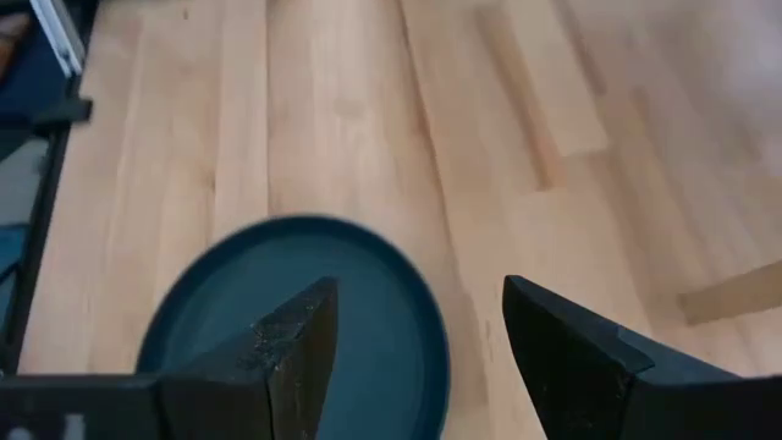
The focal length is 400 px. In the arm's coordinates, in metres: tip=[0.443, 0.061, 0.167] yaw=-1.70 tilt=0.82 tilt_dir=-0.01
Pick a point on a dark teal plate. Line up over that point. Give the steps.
Dark teal plate: at (386, 397)
Spot straight below the gripper: (437, 360)
Gap right in the picture: about -0.032 m
Gap up in the picture: about -0.020 m
Picture right, in the arm's axes = (cos(yaw), sin(yaw)) = (cos(-1.70), sin(-1.70)) = (-0.129, -0.992)
Picture up, in the arm's axes = (-sin(yaw), cos(yaw)) = (0.992, -0.129)
Move = gap right * picture right + gap up * picture up = -0.032 * (-0.129, -0.992) + (-0.020) * (0.992, -0.129) = (-0.016, 0.034) m
Goal = tip + move = (0.443, 0.061) + (-0.016, 0.034) = (0.427, 0.095) m
Length of the move = sqrt((-0.016)^2 + 0.034^2) = 0.038 m
Already lined up (within 0.02 m)? 0.038 >= 0.02, so no
